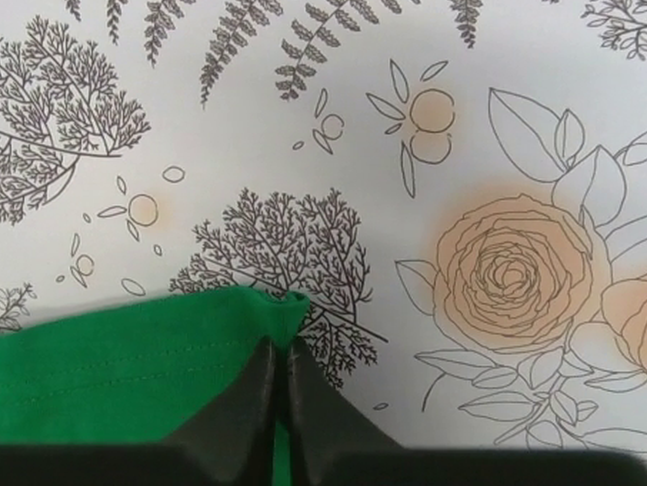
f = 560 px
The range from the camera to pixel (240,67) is 5.7 inches.
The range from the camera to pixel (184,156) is 5.9 inches.
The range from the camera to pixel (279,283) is 5.9 inches.
